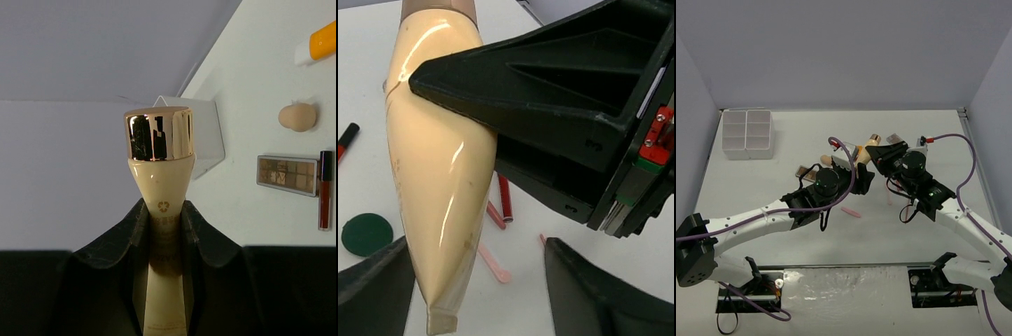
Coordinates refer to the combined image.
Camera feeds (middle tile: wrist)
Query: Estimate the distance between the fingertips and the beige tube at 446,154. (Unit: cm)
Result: 5.1 cm
